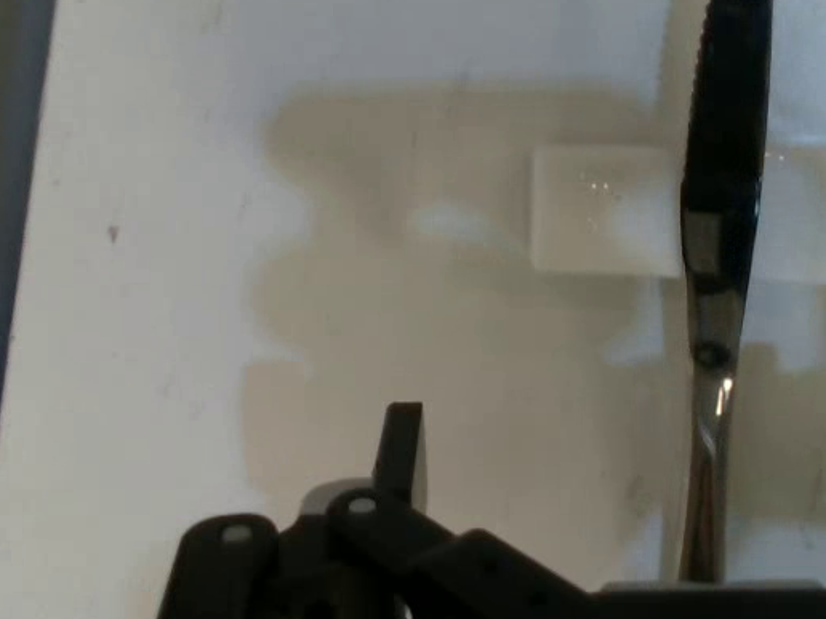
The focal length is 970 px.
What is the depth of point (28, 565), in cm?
28.9
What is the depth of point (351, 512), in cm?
12.7
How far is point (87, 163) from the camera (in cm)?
26.5
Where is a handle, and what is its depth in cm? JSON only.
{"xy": [711, 469], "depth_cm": 24.1}
